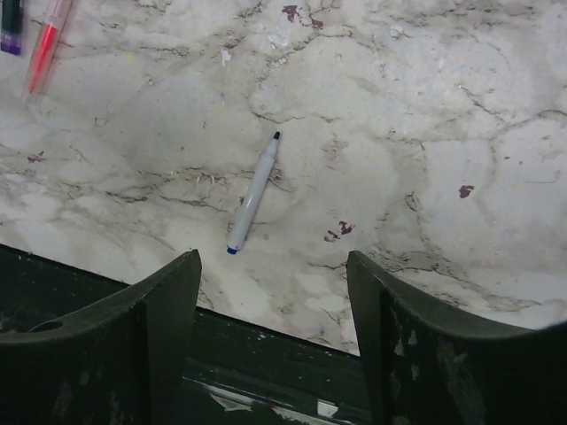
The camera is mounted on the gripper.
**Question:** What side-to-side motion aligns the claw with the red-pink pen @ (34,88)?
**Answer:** Left by 0.161 m

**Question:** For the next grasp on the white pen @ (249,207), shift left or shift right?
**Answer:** Left

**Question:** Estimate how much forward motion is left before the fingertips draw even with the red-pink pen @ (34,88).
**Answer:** 0.131 m

